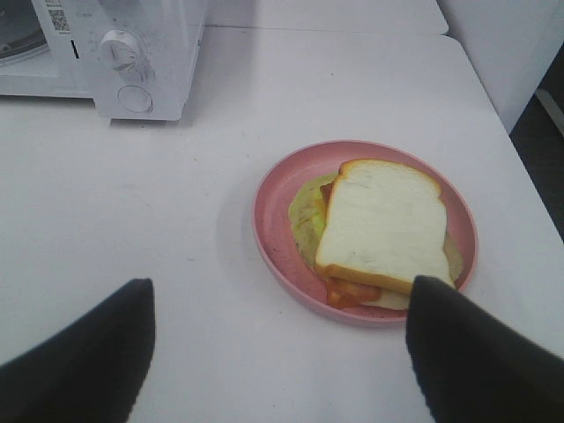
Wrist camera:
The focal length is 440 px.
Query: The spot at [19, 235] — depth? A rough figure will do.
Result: 423 millimeters
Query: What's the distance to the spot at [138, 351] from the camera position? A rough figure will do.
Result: 106 millimeters
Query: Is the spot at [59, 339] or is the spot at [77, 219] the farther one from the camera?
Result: the spot at [77, 219]
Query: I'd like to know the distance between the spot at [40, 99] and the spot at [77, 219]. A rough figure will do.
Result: 207 millimeters
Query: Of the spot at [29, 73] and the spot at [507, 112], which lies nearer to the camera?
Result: the spot at [29, 73]
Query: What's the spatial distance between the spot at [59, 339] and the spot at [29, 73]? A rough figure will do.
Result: 473 millimeters
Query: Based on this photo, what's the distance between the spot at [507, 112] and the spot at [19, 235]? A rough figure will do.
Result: 586 millimeters
